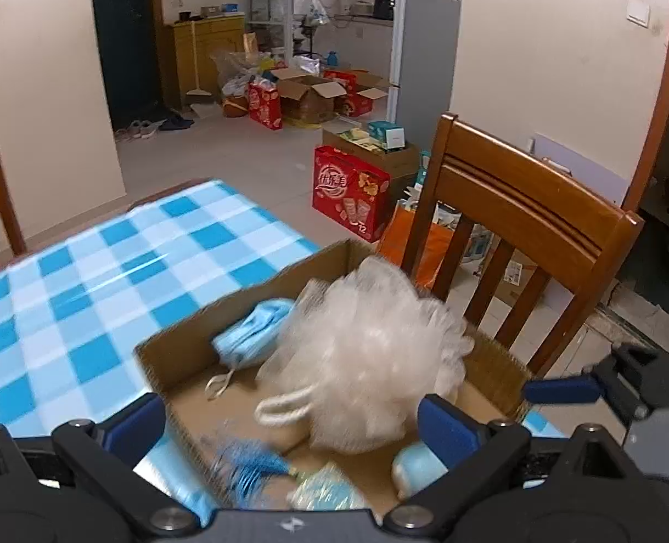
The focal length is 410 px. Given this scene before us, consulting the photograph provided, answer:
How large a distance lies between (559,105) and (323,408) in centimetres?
155.1

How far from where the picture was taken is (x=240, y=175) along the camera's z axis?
7.752 ft

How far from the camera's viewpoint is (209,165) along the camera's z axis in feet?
8.087

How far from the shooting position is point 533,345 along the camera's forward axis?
4.758 ft

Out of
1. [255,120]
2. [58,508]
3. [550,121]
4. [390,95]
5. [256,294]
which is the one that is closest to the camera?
[58,508]

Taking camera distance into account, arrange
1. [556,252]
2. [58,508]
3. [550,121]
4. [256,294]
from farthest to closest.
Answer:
[550,121], [556,252], [256,294], [58,508]

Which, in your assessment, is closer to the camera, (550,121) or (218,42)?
(550,121)

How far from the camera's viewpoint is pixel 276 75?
10.064 ft

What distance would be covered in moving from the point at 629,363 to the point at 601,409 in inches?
54.75

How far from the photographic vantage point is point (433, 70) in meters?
1.896

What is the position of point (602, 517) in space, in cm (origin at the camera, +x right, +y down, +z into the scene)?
(4.9, 4.1, 5.1)

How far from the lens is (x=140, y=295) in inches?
18.02

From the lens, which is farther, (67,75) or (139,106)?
(139,106)

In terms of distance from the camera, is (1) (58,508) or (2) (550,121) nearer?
(1) (58,508)

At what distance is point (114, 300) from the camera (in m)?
0.447

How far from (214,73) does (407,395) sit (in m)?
3.815

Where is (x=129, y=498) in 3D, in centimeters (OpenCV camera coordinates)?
(-3.6, 4.0, 5.8)

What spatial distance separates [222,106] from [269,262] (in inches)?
134.25

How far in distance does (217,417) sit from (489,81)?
1.647 m

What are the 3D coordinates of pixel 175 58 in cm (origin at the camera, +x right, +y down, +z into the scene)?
(-134.6, -193.1, 308.9)

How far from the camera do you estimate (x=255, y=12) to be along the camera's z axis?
350.6cm

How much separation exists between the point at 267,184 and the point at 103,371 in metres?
2.012

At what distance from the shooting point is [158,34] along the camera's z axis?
3.085 meters
